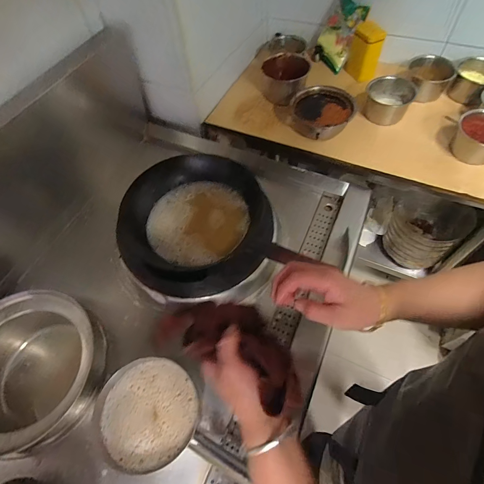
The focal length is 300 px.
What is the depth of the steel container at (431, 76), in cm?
94.3
